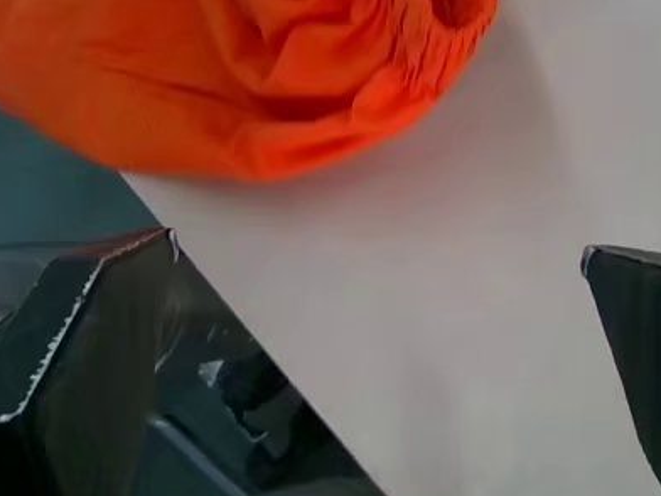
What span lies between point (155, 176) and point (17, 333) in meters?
0.236

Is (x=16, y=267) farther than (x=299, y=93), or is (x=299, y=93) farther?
(x=16, y=267)

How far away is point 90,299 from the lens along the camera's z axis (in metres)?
0.069

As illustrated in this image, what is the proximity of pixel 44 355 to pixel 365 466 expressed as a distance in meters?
0.171

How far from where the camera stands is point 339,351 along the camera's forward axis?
9.27 inches

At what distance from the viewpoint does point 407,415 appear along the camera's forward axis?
0.219m

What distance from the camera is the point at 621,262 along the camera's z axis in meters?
0.092

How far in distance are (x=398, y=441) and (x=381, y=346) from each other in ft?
0.104

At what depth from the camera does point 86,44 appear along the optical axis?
28.9cm

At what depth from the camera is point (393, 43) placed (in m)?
0.233

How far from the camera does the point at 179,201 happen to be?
0.938ft

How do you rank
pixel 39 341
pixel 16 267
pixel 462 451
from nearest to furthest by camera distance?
pixel 39 341 < pixel 462 451 < pixel 16 267

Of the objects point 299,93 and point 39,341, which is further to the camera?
point 299,93

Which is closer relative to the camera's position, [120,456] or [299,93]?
[120,456]

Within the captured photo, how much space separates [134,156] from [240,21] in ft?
0.239

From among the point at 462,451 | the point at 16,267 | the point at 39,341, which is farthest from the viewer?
the point at 16,267

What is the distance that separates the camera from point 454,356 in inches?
8.72

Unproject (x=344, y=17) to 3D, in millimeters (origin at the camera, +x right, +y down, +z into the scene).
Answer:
(5, -85, 243)

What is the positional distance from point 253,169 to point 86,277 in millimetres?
180

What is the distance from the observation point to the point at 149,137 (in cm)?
27.6

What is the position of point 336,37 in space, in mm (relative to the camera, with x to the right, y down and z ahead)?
(2, -77, 240)

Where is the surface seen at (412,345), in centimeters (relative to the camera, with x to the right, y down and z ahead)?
(2.8, 3.3, 22.8)

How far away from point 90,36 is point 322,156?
128 millimetres
